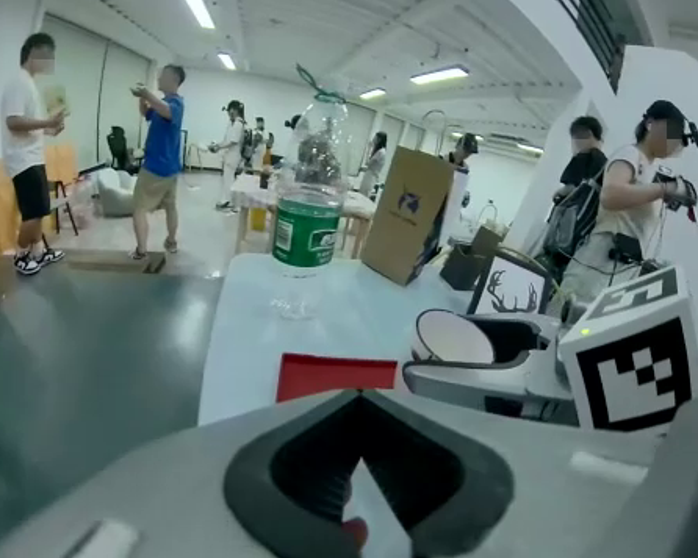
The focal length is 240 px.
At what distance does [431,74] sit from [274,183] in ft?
8.37

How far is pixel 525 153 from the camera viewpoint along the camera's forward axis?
3448 mm

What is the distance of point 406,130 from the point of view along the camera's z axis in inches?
171.64

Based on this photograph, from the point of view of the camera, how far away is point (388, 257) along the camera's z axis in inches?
20.13

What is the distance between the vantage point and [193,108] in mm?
3633

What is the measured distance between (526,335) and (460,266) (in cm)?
41.1

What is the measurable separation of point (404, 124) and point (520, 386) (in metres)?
5.44

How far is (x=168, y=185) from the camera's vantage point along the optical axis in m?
1.50

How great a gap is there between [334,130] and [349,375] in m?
0.29

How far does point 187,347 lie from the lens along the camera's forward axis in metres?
0.99

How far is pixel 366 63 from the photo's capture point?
3011 mm

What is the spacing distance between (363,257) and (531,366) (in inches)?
17.84

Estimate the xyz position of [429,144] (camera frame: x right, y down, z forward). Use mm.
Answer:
(1626, -2738, 4243)

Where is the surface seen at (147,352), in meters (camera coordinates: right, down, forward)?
(-0.932, 0.345, 0.889)

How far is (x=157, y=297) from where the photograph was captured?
1.20m

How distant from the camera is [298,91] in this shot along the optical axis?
403.9 centimetres

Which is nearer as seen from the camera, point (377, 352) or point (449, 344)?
point (449, 344)

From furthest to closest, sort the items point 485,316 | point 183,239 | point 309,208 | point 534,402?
point 183,239 → point 309,208 → point 485,316 → point 534,402

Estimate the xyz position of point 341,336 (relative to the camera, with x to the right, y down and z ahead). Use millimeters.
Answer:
(-10, 85, 340)

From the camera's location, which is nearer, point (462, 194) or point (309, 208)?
point (309, 208)

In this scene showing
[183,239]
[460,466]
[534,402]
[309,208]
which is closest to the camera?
[460,466]

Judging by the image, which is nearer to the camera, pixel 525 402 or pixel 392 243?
pixel 525 402

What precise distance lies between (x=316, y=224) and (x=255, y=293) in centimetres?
17.5
